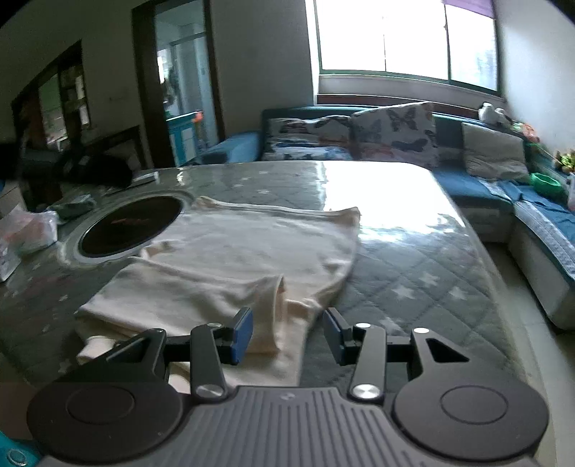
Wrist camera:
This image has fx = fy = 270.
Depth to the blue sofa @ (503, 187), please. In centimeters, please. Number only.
129.6
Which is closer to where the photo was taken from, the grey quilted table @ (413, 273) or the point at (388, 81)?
grey quilted table @ (413, 273)
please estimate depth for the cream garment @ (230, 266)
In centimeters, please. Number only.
30.7
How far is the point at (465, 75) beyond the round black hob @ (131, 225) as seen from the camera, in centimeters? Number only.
144.7
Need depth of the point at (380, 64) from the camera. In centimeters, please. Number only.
211.7
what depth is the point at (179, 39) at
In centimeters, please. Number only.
296.2
